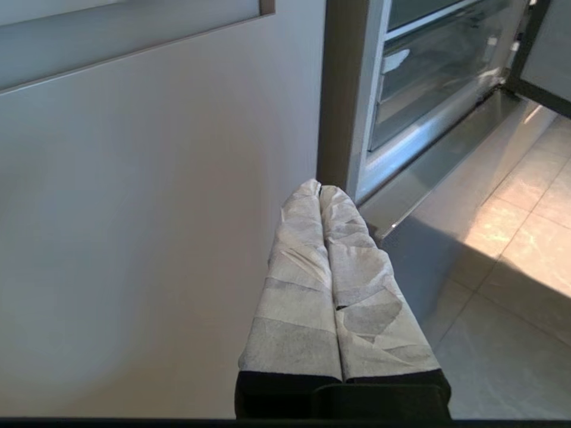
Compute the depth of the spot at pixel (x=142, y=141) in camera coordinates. approximately 0.280 meters
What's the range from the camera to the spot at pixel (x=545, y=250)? approximately 1.544 meters
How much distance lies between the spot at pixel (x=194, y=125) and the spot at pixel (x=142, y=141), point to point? approximately 0.046 meters
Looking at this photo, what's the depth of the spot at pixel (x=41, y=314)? approximately 0.285 meters
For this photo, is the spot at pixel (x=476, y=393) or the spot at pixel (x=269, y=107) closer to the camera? the spot at pixel (x=269, y=107)
